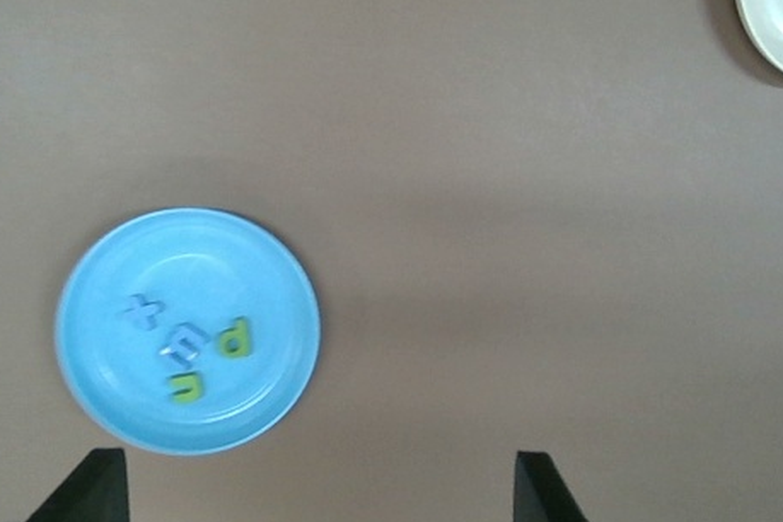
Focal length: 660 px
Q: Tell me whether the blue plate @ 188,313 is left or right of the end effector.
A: Left
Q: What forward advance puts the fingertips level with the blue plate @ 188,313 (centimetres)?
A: About 37 centimetres
